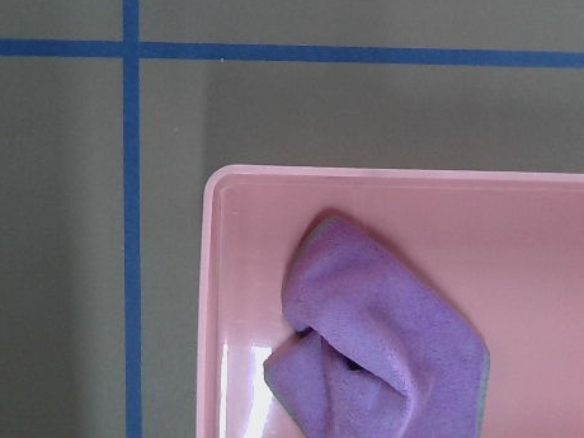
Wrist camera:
Say the depth of the spot at pixel <323, 315>. Use inches.
Answer:
That's 13.4 in.
What is the distance between the spot at pixel <577, 273> and the spot at pixel <323, 315>, measured point to point? Use inches.
Answer:
Looks like 7.5 in.
what's the real distance the spot at pixel <380, 0> to the spot at pixel <537, 314>
Use inches.
Answer:
Straight line: 9.3 in.
depth of the spot at pixel <577, 273>
Use inches.
Answer:
That's 16.2 in.
How far does the spot at pixel <146, 235> lie from the point of view of this shot? Use inches.
Answer:
It's roughly 14.6 in from the lens.
